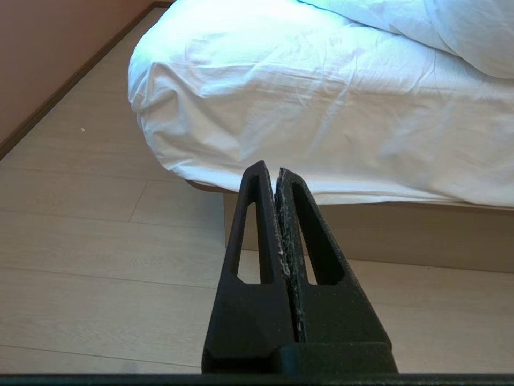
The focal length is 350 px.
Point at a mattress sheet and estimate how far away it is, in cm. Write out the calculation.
Pixel: (271, 82)
Endpoints: (350, 203), (376, 29)
Apparent size = √((376 − 350)² + (203 − 29)²) = 176 px
Actual size ≈ 31.7 cm
Distance from the camera = focal length × actual size ÷ apparent size = 350 × 31.7 ÷ 176 = 63.0 cm
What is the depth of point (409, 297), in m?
0.86
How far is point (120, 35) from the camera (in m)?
1.99
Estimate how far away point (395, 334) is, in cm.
79.6
